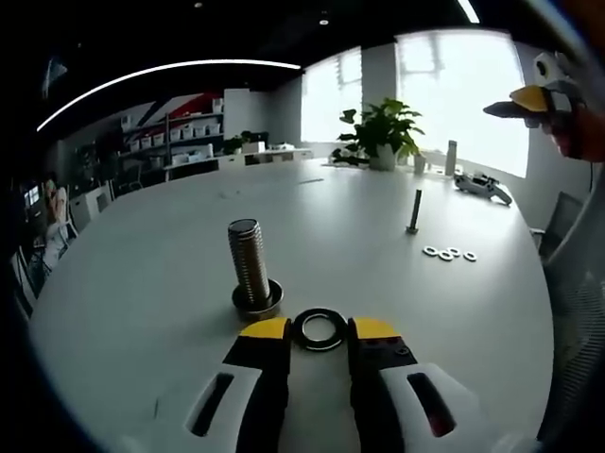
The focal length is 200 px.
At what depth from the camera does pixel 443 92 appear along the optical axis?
1508 mm

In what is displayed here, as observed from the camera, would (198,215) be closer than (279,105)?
Yes

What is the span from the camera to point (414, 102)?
186.3 centimetres

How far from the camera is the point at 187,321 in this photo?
4.43 inches

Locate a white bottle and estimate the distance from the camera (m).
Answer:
(451,156), 0.855 m

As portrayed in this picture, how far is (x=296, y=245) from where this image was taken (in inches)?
8.70

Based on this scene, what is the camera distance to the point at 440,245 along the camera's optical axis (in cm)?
21.9

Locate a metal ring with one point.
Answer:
(257,304)

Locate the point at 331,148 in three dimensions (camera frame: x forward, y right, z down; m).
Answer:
(3.357, 0.269, -1.463)

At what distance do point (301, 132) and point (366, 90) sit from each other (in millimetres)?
2003

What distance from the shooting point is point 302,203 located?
14.62 inches

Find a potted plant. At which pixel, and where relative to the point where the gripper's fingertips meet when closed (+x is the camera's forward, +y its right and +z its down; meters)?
(383, 132), offset (0.611, 0.284, -0.463)

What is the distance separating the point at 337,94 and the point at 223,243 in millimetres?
3602

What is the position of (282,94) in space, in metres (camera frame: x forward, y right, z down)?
(4.122, -0.855, -3.405)

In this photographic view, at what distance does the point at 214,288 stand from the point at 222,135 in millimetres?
5436

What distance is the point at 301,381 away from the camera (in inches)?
3.28

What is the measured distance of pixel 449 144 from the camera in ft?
2.764

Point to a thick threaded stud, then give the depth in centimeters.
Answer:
(248, 260), 10.5 centimeters

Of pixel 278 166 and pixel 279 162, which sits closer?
pixel 278 166

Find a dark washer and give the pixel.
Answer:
[320, 315]

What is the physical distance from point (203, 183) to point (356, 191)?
51.2cm

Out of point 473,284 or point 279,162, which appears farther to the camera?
point 279,162

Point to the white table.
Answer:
[142, 283]
